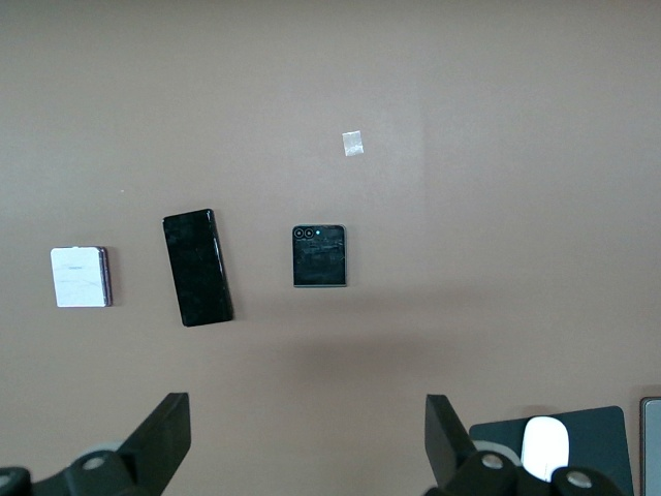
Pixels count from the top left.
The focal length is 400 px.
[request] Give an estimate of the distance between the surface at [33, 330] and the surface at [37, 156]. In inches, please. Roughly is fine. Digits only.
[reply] 10
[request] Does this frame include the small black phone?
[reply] yes
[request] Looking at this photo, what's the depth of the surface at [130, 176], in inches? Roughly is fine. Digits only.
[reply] 22
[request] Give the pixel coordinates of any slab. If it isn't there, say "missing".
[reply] [198, 267]
